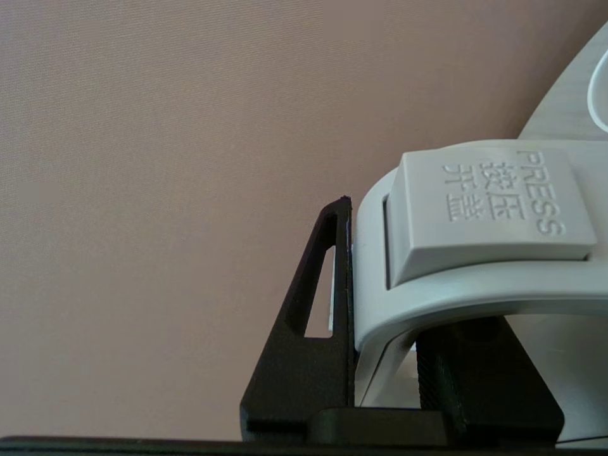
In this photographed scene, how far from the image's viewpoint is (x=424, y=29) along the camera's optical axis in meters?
0.364

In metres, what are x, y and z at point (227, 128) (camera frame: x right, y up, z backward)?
(-0.062, 0.083, -0.351)

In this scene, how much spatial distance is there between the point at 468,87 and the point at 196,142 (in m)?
0.265

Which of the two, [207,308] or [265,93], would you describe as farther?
[207,308]

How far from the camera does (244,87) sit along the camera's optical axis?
342mm

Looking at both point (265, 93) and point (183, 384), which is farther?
point (183, 384)

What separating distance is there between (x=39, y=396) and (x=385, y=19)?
46.0 centimetres

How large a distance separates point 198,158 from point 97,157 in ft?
0.242

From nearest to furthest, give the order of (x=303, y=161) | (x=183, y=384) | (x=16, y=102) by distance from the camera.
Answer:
1. (x=16, y=102)
2. (x=303, y=161)
3. (x=183, y=384)

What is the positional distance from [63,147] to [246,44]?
15.9cm

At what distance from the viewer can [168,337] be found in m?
0.412

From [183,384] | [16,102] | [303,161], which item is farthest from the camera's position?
[183,384]

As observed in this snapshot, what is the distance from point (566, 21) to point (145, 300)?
1.643 ft

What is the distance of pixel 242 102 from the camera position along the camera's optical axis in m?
0.347

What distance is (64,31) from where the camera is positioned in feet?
0.976

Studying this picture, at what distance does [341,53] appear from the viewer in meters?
0.352

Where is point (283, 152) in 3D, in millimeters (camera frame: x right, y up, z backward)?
(-17, 67, -372)

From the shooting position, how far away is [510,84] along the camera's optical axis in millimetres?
410

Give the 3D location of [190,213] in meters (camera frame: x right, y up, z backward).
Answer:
(-0.098, 0.013, -0.371)

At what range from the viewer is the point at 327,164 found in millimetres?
387

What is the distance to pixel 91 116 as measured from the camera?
32.2 cm

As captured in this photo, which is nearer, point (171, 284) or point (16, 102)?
point (16, 102)

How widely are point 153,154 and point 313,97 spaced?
0.141 m
